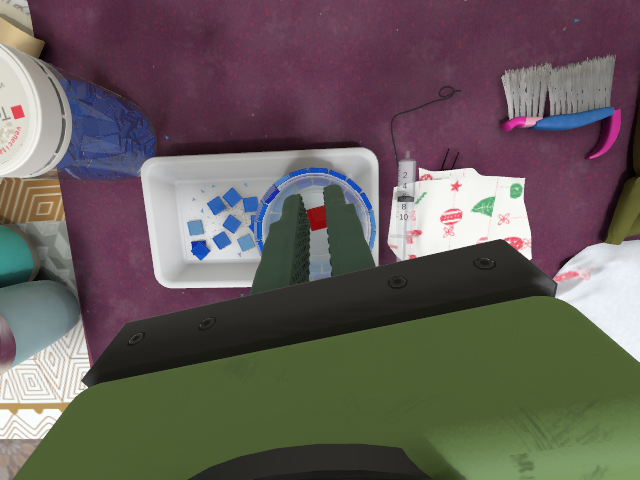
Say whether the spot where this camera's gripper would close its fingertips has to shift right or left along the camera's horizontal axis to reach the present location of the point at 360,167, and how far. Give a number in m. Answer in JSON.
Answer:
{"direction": "right", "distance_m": 0.042}

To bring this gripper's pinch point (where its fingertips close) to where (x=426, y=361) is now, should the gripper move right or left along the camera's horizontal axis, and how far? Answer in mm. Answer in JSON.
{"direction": "right", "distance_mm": 21}

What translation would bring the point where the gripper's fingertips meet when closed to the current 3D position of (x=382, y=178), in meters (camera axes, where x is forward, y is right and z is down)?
(0.100, 0.066, -0.041)

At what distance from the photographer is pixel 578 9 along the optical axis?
9.87 inches

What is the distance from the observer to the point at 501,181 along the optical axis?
0.278 m

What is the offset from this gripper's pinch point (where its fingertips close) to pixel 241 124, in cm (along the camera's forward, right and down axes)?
(10.0, -7.8, -9.6)

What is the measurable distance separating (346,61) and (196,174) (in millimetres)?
185

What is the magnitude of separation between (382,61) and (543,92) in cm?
14.9

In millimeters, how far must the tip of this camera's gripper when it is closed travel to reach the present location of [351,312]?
127

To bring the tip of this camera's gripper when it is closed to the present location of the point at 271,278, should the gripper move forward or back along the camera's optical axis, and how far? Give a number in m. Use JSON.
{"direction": "back", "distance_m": 0.082}

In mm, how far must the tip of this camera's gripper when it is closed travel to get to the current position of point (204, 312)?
118

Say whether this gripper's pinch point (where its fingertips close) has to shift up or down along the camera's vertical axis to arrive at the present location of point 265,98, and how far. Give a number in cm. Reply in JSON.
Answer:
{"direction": "up", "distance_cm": 11.9}

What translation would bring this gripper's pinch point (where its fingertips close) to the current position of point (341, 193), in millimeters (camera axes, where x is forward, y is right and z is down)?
(-23, 15, -5)

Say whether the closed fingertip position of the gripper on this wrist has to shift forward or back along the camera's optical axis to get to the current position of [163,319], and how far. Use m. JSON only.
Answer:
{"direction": "back", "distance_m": 0.104}

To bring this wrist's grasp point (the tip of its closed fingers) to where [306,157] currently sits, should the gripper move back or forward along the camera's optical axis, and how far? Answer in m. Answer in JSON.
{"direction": "forward", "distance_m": 0.077}

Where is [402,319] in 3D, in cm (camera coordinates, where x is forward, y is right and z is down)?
(6.0, 1.8, 1.7)

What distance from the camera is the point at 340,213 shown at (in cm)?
13.6

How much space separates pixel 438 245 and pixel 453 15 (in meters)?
0.215

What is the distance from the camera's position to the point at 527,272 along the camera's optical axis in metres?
0.061

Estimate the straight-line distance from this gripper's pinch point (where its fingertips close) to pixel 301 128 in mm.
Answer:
133
